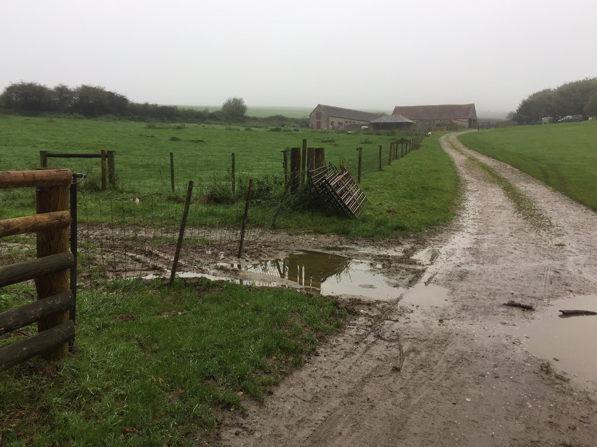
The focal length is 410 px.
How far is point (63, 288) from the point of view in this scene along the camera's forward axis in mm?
4351

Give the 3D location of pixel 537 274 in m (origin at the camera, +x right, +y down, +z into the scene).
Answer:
(4.82, 1.04, 8.34)

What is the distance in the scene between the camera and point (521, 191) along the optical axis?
18.9 meters

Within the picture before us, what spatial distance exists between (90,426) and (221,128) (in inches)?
2760

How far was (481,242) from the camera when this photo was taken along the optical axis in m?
10.8

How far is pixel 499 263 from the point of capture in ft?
29.8

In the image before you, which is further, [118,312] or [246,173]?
[246,173]

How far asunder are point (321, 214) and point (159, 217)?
15.7 ft

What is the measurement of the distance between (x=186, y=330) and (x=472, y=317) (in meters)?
4.33

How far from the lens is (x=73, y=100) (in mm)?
72456

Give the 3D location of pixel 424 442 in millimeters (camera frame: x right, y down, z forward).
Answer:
(1155, 2001, 3771)

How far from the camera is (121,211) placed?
13.0 meters

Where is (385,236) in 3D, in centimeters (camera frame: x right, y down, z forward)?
(235, 36, 1108)

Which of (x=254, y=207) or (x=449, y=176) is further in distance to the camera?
(x=449, y=176)

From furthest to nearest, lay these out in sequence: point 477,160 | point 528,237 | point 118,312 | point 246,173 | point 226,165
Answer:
1. point 477,160
2. point 226,165
3. point 246,173
4. point 528,237
5. point 118,312

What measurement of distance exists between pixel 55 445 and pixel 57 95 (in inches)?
3195

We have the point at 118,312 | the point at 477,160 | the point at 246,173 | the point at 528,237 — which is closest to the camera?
the point at 118,312

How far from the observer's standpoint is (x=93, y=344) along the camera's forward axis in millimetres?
4759

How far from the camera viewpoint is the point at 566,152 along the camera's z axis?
3394cm

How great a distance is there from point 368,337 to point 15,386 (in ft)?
13.5

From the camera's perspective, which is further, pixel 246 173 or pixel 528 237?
pixel 246 173

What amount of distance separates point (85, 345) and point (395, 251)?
713 centimetres

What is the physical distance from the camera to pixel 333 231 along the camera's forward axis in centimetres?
1144
